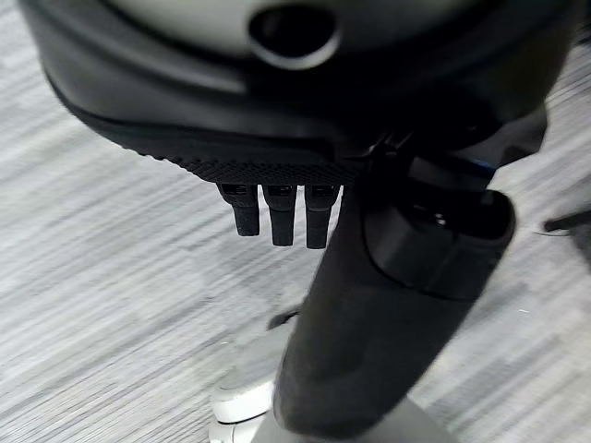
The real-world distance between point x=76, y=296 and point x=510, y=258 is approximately 87.7 centimetres.
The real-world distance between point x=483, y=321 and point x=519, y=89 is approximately 68.5 centimetres.
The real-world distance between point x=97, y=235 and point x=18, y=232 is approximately 14.5 centimetres.
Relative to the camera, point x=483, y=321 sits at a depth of 60.8 centimetres.
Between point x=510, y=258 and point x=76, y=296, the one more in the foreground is point x=76, y=296.
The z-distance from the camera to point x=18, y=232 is 52.0 centimetres.
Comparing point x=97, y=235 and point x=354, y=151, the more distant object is point x=97, y=235.
